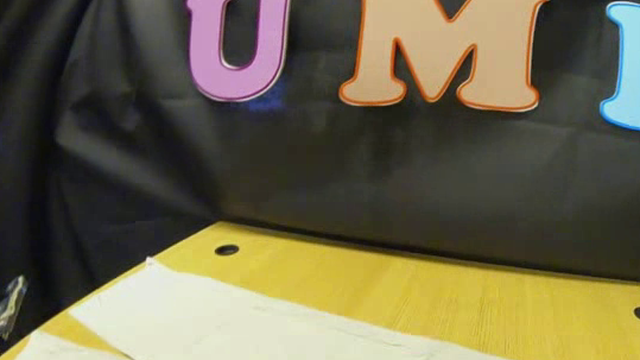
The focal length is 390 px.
Does pixel (458, 89) lie beyond 100cm of the camera? (yes/no)
=> no
Tell me if pixel (447, 290) is beyond 100cm from the camera. (yes/no)
=> no
From the camera's point of view, which is nearer: pixel (282, 64) or pixel (264, 348)?
=> pixel (264, 348)
Estimate, in the real 3D scene, the distance from pixel (264, 348) to pixel (533, 227).
=> about 53.0cm
